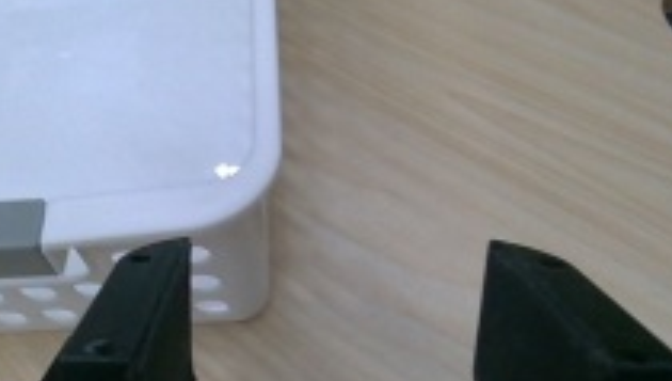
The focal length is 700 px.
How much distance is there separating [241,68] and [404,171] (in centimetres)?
7.4

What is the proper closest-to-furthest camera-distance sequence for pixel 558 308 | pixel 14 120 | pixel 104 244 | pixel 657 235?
pixel 558 308, pixel 104 244, pixel 657 235, pixel 14 120

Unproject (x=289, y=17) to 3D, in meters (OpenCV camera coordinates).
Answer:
(-0.019, -0.067, 0.276)

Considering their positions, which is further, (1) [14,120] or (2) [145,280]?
(1) [14,120]

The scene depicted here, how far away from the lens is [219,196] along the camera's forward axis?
0.439 feet

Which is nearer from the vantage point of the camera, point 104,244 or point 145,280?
point 145,280

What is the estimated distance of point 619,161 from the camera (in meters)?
0.233

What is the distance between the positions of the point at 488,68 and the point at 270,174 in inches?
5.64

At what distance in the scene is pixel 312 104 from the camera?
9.77 inches

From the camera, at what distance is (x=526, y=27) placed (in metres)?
0.271

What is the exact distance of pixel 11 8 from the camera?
0.919ft

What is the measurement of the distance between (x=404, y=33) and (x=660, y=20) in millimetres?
94

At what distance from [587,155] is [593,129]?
1.2cm

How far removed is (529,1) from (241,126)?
0.406 ft

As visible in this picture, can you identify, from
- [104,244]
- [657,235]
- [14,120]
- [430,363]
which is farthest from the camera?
[14,120]

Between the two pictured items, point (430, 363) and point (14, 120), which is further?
point (14, 120)

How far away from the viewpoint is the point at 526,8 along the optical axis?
27.8cm

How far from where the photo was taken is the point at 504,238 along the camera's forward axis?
215 millimetres

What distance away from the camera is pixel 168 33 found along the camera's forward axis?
269 mm

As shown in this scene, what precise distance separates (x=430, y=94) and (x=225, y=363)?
0.392ft

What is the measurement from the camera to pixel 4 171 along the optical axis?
0.231 m

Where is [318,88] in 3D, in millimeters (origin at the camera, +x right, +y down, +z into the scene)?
(-7, -36, 253)

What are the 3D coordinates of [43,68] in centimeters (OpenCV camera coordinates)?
(-11.2, -4.7, 25.9)
